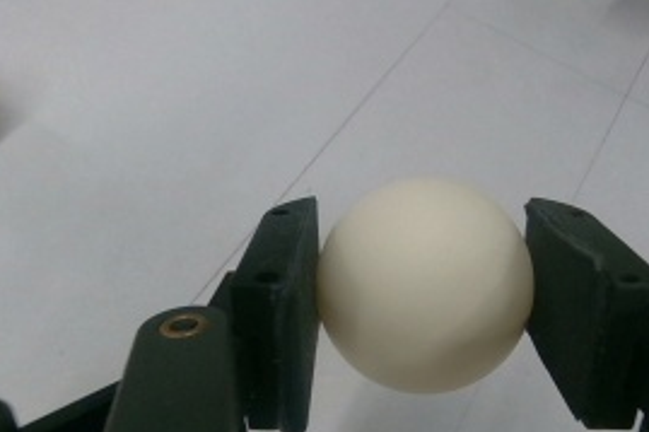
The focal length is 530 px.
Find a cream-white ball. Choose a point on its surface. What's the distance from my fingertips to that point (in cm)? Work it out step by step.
Where the fingertips would meet: at (411, 264), depth ≈ 10.8 cm
Cream-white ball: at (425, 285), depth ≈ 9.3 cm
Ahead = object depth − fingertip depth = 9.3 − 10.8 = -1.5 cm
Right of the fingertips ≈ 0.2 cm
Down from the fingertips ≈ 0.4 cm
Straight-line distance = √(ahead² + right² + down²) = √((-1.5)² + 0.2² + 0.4²) = 1.6 cm
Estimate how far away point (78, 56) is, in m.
0.206
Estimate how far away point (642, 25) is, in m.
0.257
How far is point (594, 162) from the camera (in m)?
0.215
